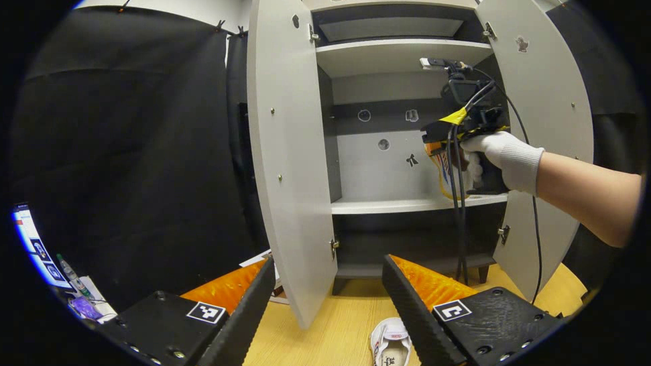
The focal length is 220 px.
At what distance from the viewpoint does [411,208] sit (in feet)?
1.442

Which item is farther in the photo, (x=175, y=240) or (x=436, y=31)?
(x=175, y=240)

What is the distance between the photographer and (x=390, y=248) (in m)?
0.585

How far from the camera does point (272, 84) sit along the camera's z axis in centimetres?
24.8

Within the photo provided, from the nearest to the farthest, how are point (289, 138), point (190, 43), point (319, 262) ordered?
point (289, 138) → point (319, 262) → point (190, 43)

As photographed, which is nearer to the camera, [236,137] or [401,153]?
[401,153]

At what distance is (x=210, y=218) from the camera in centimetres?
88.5

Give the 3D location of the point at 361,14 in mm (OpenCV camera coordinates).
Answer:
(92, -518, 403)

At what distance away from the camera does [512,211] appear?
1.148 ft

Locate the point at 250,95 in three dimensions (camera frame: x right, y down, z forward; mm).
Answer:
(-88, -113, 217)

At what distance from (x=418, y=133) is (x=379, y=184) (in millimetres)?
243

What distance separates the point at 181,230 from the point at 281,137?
2.648 ft

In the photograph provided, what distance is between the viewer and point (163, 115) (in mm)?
649

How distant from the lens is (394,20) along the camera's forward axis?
16.96 inches

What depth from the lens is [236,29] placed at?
84.5 cm

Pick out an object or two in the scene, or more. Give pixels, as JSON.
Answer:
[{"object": "wooden floor", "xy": [315, 346]}]

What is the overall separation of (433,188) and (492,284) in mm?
434

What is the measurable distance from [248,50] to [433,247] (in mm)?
664
